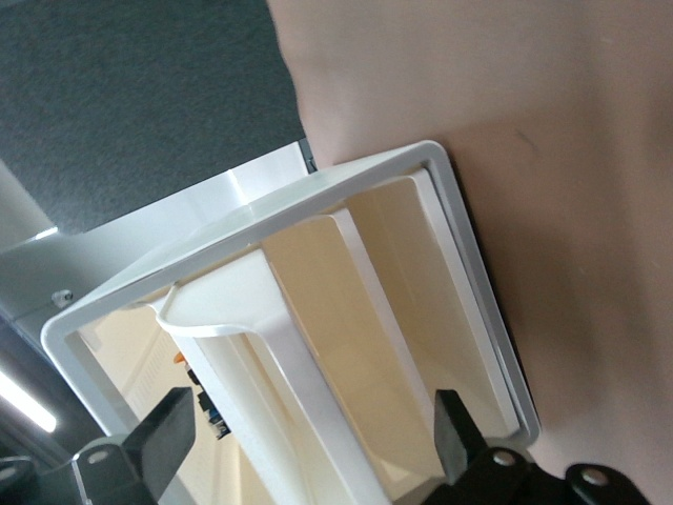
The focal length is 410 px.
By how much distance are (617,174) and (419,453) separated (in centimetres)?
29.4

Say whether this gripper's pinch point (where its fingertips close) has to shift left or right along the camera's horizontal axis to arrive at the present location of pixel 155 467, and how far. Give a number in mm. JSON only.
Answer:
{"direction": "left", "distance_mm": 44}

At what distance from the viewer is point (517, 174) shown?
0.777 feet

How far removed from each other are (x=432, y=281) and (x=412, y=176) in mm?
110

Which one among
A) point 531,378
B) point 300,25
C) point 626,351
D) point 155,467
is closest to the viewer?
point 155,467

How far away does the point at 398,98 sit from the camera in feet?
1.097

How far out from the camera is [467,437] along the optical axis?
4.63 inches

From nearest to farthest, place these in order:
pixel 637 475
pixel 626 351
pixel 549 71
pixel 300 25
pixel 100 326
pixel 549 71 < pixel 626 351 < pixel 637 475 < pixel 100 326 < pixel 300 25

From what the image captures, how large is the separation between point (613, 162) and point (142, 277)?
0.861ft

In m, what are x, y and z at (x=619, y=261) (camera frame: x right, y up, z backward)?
(0.135, -0.002, -0.195)

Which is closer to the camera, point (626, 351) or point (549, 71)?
point (549, 71)

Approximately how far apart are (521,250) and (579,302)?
4.9cm

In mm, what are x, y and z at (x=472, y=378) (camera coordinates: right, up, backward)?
(127, -116, -387)

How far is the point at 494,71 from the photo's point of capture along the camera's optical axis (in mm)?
217

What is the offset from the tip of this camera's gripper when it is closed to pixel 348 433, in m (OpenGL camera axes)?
(0.016, -0.043, -0.076)

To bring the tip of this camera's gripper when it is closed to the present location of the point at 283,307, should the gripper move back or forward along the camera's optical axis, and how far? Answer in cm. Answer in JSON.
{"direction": "forward", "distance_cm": 4.9}

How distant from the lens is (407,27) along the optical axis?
0.276 m

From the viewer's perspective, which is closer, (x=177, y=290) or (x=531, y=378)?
(x=177, y=290)

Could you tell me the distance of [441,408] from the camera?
0.140 meters

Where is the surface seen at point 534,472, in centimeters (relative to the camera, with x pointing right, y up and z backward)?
(4.9, -5.5, -10.2)

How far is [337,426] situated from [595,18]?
23.1cm

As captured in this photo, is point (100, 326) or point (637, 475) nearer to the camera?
point (637, 475)

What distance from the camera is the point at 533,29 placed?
183 millimetres

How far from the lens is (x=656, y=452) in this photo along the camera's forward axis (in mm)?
232

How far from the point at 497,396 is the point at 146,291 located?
29.4 centimetres

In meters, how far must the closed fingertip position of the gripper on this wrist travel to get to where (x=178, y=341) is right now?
0.142

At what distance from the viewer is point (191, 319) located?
229 millimetres
